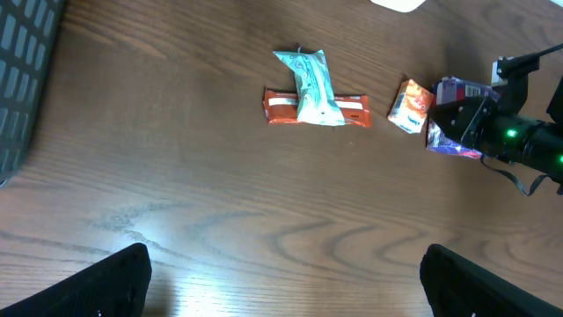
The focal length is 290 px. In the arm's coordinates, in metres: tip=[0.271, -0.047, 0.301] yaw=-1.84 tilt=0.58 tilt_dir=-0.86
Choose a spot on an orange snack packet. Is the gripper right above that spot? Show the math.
Orange snack packet: pixel (280, 101)
Spot straight below the gripper: (204, 186)
Error right in the image ≈ 0.100 m
Error up in the image ≈ 0.120 m
Image right, in the arm's axes = (cos(yaw), sin(yaw)) = (cos(-1.84), sin(-1.84)) = (-0.266, -0.964)
Image up, in the arm's axes = (-sin(yaw), cos(yaw)) = (0.964, -0.266)
Move = error right * image right + error up * image up = 0.100 * (-0.266, -0.964) + 0.120 * (0.964, -0.266) = (0.089, -0.128) m
Target = tip + move = (0.271, -0.047) + (0.089, -0.128) = (0.360, -0.175) m
Distance to move = sqrt(0.089^2 + (-0.128)^2) = 0.156 m
Lined up (within 0.02 m)? 0.156 >= 0.02, so no
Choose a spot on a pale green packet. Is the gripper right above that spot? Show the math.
Pale green packet: pixel (319, 111)
Spot straight below the gripper: (204, 186)
Error right in the image ≈ 0.140 m
Error up in the image ≈ 0.102 m
Image right, in the arm's axes = (cos(yaw), sin(yaw)) = (cos(-1.84), sin(-1.84)) = (-0.266, -0.964)
Image up, in the arm's axes = (-sin(yaw), cos(yaw)) = (0.964, -0.266)
Move = error right * image right + error up * image up = 0.140 * (-0.266, -0.964) + 0.102 * (0.964, -0.266) = (0.061, -0.162) m
Target = tip + move = (0.271, -0.047) + (0.061, -0.162) = (0.332, -0.209) m
Distance to move = sqrt(0.061^2 + (-0.162)^2) = 0.173 m
Lined up (within 0.02 m)? 0.173 >= 0.02, so no
